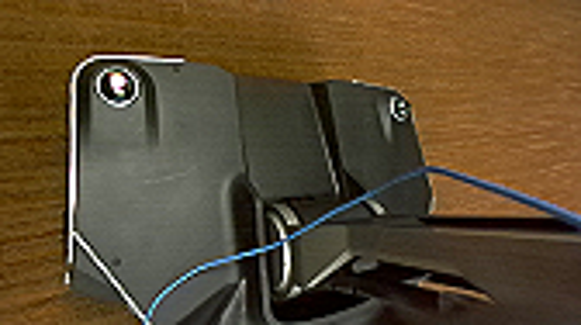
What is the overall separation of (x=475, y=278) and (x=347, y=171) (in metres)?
0.380

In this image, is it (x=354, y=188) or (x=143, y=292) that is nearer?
(x=143, y=292)

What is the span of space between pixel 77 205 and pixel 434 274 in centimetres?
40.4

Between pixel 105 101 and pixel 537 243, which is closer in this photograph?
pixel 537 243

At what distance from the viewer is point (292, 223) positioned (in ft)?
1.322

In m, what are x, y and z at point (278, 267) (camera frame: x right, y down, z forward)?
(-0.015, 0.133, 0.395)

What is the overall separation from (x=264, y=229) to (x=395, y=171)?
34.2 cm

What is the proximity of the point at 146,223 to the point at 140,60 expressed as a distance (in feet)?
0.762

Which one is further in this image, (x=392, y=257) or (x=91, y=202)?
(x=91, y=202)

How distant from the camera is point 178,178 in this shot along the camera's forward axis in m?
0.441

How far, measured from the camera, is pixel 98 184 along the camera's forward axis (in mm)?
397

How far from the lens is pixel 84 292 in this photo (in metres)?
0.385

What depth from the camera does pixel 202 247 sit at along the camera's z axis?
0.429 meters

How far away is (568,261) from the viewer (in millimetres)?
162

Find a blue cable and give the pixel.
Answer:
[344, 209]

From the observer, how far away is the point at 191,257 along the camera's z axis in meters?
0.421

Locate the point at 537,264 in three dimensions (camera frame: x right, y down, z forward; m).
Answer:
(0.137, 0.057, 0.173)

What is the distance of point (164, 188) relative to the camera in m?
0.431
